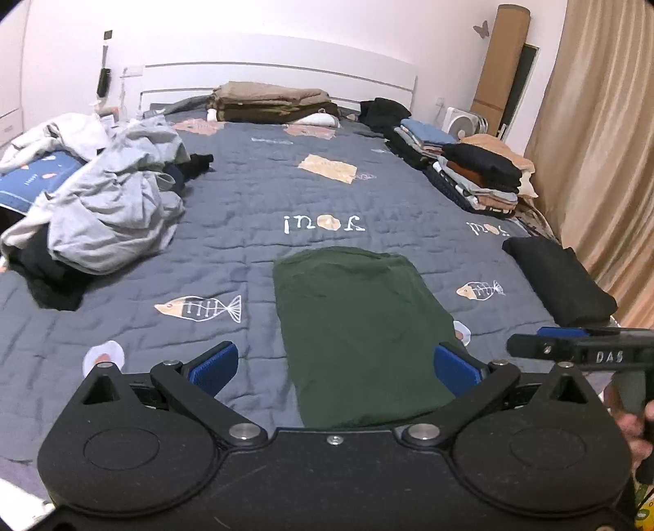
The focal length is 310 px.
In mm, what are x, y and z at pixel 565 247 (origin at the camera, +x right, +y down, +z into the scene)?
(1255, -117, 1319)

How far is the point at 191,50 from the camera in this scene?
126.2 centimetres

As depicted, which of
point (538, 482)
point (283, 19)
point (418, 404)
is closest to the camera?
point (538, 482)

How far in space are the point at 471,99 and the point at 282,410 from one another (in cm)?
240.9

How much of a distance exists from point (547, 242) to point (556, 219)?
94.3 centimetres

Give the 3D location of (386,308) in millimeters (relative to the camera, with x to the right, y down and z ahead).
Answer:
(79, 61, 463)

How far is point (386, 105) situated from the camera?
63.53 inches

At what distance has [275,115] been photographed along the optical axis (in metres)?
1.36

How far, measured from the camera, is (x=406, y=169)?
1.18 metres

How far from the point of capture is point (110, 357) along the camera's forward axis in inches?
12.32

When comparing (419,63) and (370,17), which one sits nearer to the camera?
(370,17)

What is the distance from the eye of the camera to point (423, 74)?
1.73 metres

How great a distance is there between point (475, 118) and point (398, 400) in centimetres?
203.2

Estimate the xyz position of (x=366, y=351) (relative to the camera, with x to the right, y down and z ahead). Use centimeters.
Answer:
(4.2, 11.3, 40.5)

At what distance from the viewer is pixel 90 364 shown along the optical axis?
0.29 m

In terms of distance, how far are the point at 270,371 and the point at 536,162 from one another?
1.91 m

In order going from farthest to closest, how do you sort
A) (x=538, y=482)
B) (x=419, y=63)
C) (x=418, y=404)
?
1. (x=419, y=63)
2. (x=418, y=404)
3. (x=538, y=482)

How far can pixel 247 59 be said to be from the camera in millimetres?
1388

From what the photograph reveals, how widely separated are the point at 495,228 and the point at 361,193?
44.9 centimetres

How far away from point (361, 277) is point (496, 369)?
1.365 feet

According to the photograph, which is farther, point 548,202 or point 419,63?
point 419,63

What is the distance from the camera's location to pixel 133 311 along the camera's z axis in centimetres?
38.3

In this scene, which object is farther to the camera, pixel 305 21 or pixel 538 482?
pixel 305 21
